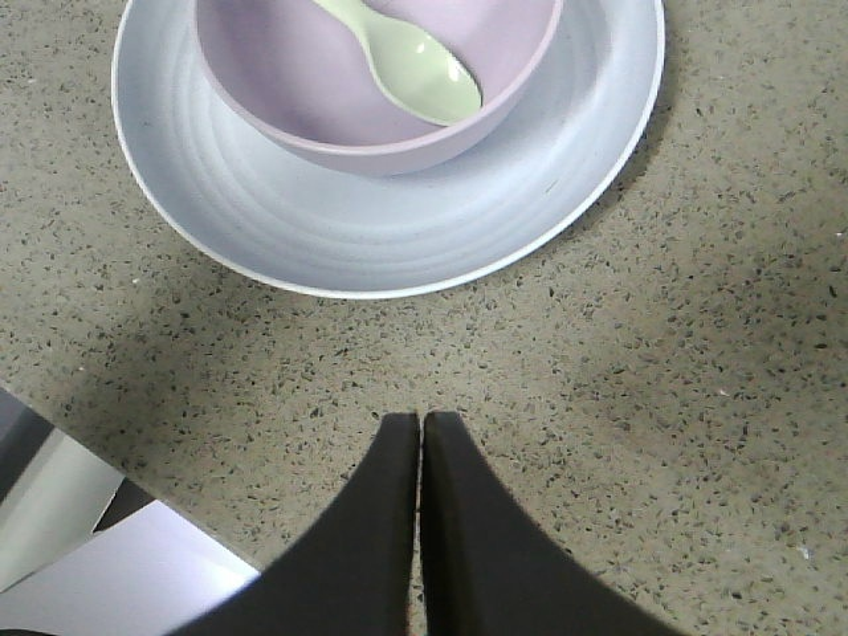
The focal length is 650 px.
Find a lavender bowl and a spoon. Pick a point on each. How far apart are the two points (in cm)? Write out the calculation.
Lavender bowl: pixel (286, 65), depth ~ 26.7 cm
Spoon: pixel (416, 72), depth ~ 27.7 cm
Offset across the image ~ 5.3 cm
Depth offset = 27.7 - 26.7 = 1.0 cm
Distance = sqrt(offset across the image**2 + depth offset**2) = sqrt(5.3**2 + 1.0**2) = 5.4 cm
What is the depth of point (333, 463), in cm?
24.0
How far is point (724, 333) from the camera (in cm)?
23.7
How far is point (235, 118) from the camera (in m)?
0.28
